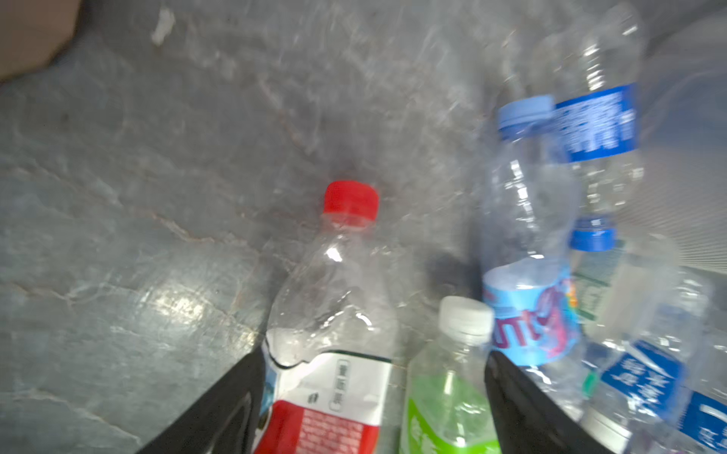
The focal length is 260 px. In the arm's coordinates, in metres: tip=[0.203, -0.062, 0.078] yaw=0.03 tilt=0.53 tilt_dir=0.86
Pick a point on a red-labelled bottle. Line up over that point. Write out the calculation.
Red-labelled bottle: at (330, 314)
Spot straight below the gripper: (339, 328)
Error right in the picture ≈ -0.004 m
Error up in the picture ≈ 0.007 m
Picture right, in the arm's axes = (cos(yaw), sin(yaw)) = (cos(0.03), sin(0.03)) = (1.000, 0.030)
Picture up, in the arm's axes = (-sin(yaw), cos(yaw)) = (-0.030, 1.000)
Move = error right * picture right + error up * picture up = -0.004 * (1.000, 0.030) + 0.007 * (-0.030, 1.000) = (-0.004, 0.007) m
Target = tip + move = (0.203, -0.062) + (-0.004, 0.007) = (0.199, -0.055) m
Distance to move = sqrt((-0.004)^2 + 0.007^2) = 0.008 m
Lined up to begin with (within 0.02 m)? 0.008 < 0.02, so yes
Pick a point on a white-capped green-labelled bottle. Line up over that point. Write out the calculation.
White-capped green-labelled bottle: at (446, 392)
Spot straight below the gripper: (339, 328)
Error right in the picture ≈ 0.067 m
Error up in the picture ≈ -0.051 m
Picture right, in the arm's axes = (cos(yaw), sin(yaw)) = (cos(0.03), sin(0.03)) = (1.000, 0.030)
Picture up, in the arm's axes = (-sin(yaw), cos(yaw)) = (-0.030, 1.000)
Move = error right * picture right + error up * picture up = 0.067 * (1.000, 0.030) + (-0.051) * (-0.030, 1.000) = (0.069, -0.049) m
Target = tip + move = (0.203, -0.062) + (0.069, -0.049) = (0.272, -0.111) m
Distance to move = sqrt(0.069^2 + (-0.049)^2) = 0.085 m
Lined up to begin with (within 0.02 m)? 0.085 >= 0.02, so no
